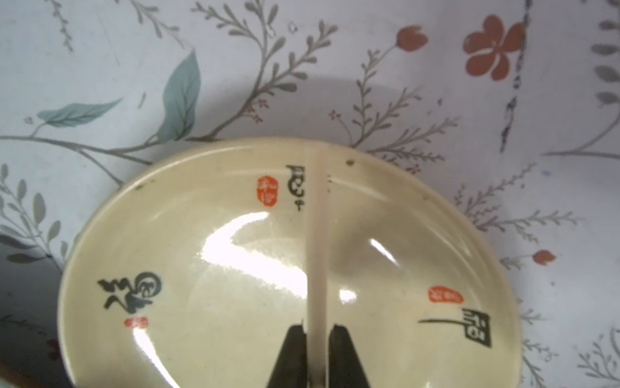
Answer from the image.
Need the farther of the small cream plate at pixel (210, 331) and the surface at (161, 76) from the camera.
the small cream plate at pixel (210, 331)

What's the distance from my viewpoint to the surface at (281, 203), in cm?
10.4 cm

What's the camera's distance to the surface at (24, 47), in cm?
9.8 cm

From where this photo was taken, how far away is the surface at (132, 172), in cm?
11.0 cm

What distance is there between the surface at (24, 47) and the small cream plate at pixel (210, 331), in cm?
10.8 cm

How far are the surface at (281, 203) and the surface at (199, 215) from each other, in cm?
2.7 cm

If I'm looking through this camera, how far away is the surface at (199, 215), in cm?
10.6 cm

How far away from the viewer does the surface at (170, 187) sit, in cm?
9.6 cm

